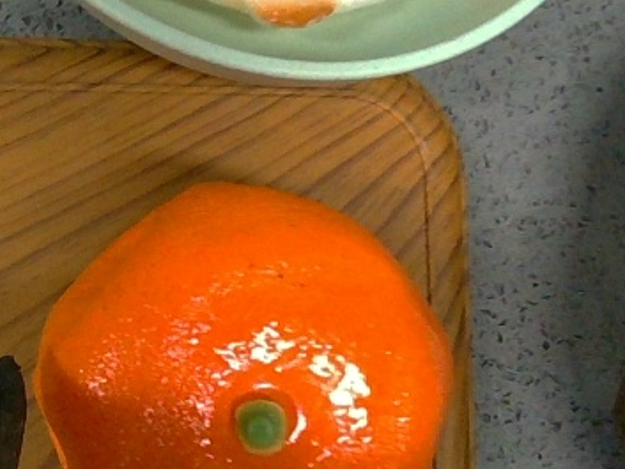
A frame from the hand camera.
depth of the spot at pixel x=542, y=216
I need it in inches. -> 7.8 in.
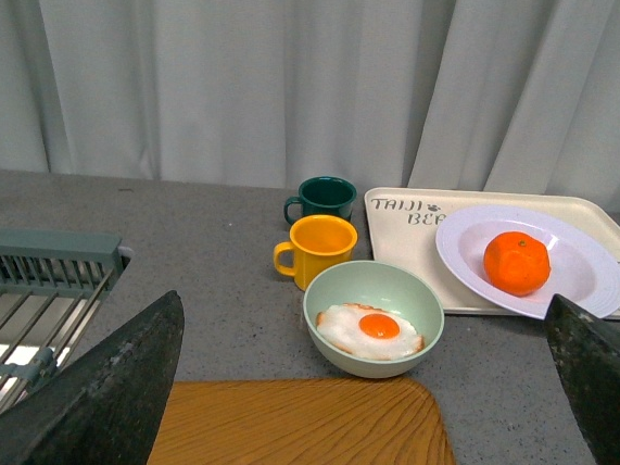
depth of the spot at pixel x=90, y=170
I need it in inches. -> 28.8 in.
